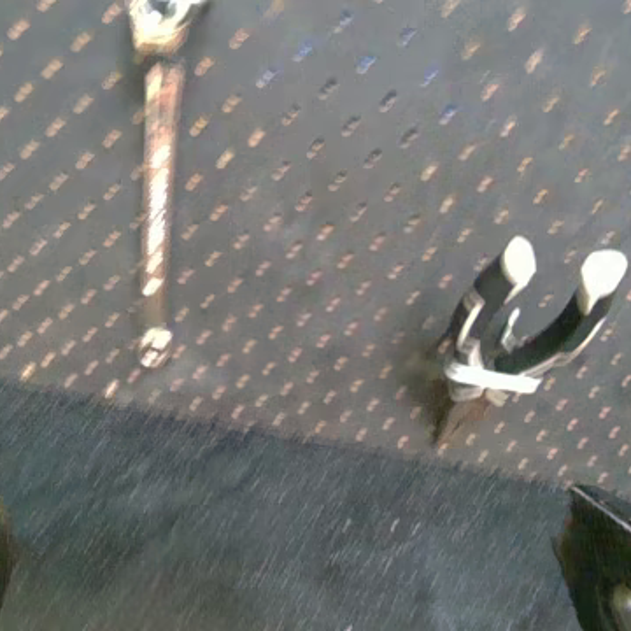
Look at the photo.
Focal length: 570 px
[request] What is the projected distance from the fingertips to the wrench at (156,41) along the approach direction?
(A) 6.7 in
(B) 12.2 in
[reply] (A) 6.7 in
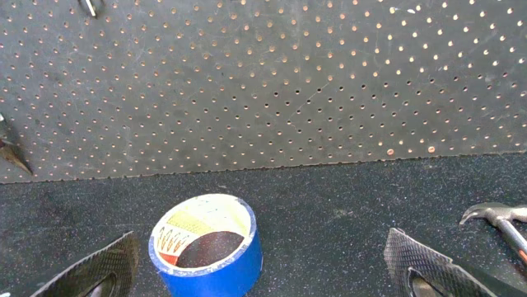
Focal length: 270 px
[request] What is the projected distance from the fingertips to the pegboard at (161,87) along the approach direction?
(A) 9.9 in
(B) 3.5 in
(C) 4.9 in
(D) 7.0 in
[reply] (A) 9.9 in
